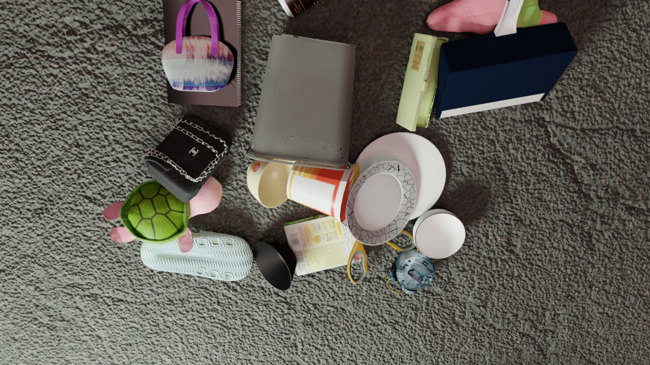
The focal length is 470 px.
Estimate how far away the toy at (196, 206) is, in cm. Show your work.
Edge pixels: (109, 232), (220, 202)
Real size ~ 23.8 cm
Apparent size = sqrt((220 - 109)**2 + (232 - 202)**2) = 115 px
Depth = focal length * real size / apparent size = 470 * 23.8 / 115 = 97.3 cm
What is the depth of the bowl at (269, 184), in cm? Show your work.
Edge pixels: (269, 161), (269, 208)
Real size ~ 9.7 cm
Apparent size = 208 - 161 = 47 px
Depth = focal length * real size / apparent size = 470 * 9.7 / 47 = 97.0 cm
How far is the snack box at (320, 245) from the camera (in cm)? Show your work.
Edge pixels: (290, 247), (364, 248)
Real size ~ 16.9 cm
Apparent size = sqrt((364 - 290)**2 + (248 - 247)**2) = 74 px
Depth = focal length * real size / apparent size = 470 * 16.9 / 74 = 107.3 cm
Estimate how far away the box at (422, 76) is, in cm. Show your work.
Edge pixels: (431, 35), (409, 130)
Real size ~ 19.9 cm
Apparent size = sqrt((431 - 409)**2 + (130 - 35)**2) = 98 px
Depth = focal length * real size / apparent size = 470 * 19.9 / 98 = 95.4 cm
